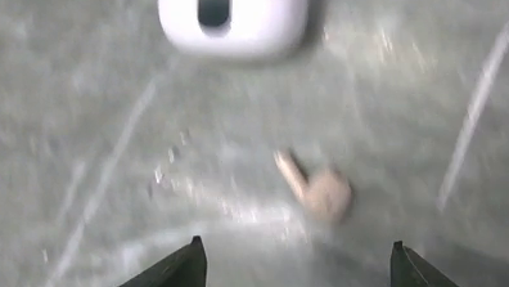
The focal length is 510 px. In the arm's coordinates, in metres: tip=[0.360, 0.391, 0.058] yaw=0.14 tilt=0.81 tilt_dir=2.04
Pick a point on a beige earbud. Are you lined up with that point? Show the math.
Beige earbud: at (325, 193)
Where the gripper would land if lowered vertically: (336, 231)
Offset right in the image ≈ -0.004 m
Offset up in the image ≈ 0.014 m
Image right, in the arm's axes = (cos(yaw), sin(yaw)) = (cos(0.14), sin(0.14)) = (0.990, 0.140)
Image up, in the arm's axes = (-sin(yaw), cos(yaw)) = (-0.140, 0.990)
Move = offset right × image right + offset up × image up = -0.004 × (0.990, 0.140) + 0.014 × (-0.140, 0.990) = (-0.006, 0.013) m
Target = tip + move = (0.360, 0.391) + (-0.006, 0.013) = (0.354, 0.404) m
Distance to move = √((-0.006)² + 0.013²) = 0.014 m
Lined up (within 0.02 m)? 0.014 < 0.02, so yes
